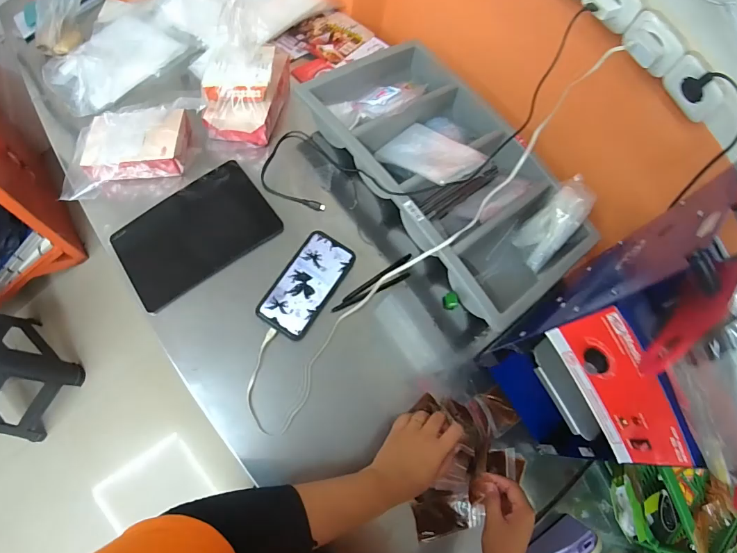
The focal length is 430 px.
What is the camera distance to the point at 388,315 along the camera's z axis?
75.93 inches

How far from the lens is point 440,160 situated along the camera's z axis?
24.67 inches

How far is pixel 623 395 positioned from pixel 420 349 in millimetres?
1494

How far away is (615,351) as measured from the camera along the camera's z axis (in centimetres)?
36.5

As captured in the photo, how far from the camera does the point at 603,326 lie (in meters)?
0.36

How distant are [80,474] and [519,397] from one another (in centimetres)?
168.4

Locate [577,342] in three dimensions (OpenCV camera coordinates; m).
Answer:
(0.226, 0.063, 0.412)

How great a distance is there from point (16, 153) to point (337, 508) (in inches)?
64.44

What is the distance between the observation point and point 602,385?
400mm

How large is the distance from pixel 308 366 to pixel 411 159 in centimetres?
35.3

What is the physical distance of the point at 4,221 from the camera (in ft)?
3.67

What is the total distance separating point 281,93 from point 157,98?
0.26 m

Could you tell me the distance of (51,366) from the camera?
108.4 centimetres

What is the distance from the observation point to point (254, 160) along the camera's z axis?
73.4 cm

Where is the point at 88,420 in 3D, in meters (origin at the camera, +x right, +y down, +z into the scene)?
(-1.055, 0.536, 1.295)

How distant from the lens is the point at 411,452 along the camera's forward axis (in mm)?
493

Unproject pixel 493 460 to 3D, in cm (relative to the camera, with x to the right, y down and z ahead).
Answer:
(20.3, 27.5, 59.5)
